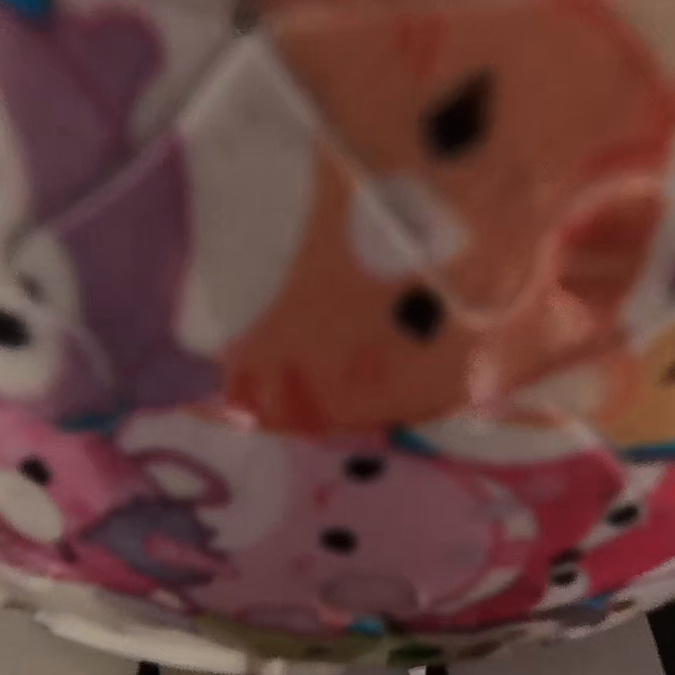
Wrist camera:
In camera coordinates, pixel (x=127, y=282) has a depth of 30 millimetres.
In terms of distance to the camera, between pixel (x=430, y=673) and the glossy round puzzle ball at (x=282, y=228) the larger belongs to pixel (x=430, y=673).
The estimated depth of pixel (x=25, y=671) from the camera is 63 millimetres.
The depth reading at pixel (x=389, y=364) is 32 millimetres.
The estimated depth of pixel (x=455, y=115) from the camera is 28 millimetres.
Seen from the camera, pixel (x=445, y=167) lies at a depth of 29 millimetres.
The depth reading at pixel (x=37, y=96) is 27 millimetres.
